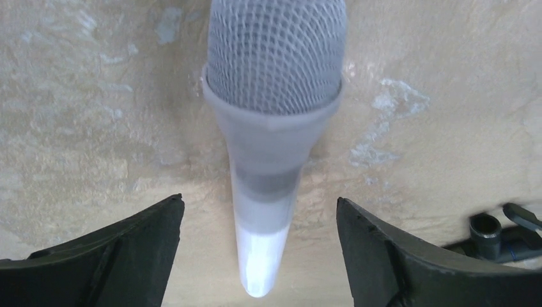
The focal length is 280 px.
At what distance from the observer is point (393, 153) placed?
16.4cm

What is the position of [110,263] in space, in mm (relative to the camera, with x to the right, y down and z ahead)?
(-48, 32, 79)

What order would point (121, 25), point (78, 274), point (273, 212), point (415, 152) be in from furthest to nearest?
point (415, 152), point (273, 212), point (121, 25), point (78, 274)

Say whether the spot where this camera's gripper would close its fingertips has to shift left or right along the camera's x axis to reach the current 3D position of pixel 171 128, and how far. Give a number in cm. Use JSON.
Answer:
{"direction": "left", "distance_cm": 4.4}

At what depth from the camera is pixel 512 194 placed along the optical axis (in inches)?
8.11

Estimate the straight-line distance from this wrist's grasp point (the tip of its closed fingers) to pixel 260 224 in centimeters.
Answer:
1.3

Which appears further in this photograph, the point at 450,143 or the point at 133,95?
the point at 450,143

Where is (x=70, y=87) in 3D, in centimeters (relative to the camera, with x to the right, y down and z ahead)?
(-9.0, -3.0, 11.9)

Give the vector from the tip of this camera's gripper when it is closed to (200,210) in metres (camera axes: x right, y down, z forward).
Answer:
(-0.043, 0.013, 0.039)

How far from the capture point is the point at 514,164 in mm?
181

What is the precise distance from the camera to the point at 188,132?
5.55 inches

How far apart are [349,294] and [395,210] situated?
0.169 m

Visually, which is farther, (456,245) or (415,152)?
(456,245)

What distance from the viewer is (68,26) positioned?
102 millimetres

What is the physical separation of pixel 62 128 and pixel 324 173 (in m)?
0.142

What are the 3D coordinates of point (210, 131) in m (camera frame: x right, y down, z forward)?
(-0.033, -0.013, 0.142)

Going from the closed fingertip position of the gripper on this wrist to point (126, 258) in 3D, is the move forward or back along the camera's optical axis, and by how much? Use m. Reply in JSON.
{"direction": "back", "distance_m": 0.060}

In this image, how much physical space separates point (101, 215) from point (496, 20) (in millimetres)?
241

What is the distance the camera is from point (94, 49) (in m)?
0.109

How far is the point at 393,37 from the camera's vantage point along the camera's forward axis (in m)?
0.115

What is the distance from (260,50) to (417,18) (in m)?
0.072

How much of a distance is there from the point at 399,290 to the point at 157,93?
0.120 metres

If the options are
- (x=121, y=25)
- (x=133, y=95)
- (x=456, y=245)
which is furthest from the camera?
(x=456, y=245)

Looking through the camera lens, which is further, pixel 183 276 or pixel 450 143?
pixel 183 276

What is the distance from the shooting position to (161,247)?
11.6cm

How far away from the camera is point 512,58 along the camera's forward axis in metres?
0.127

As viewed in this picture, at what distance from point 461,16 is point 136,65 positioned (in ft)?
0.448
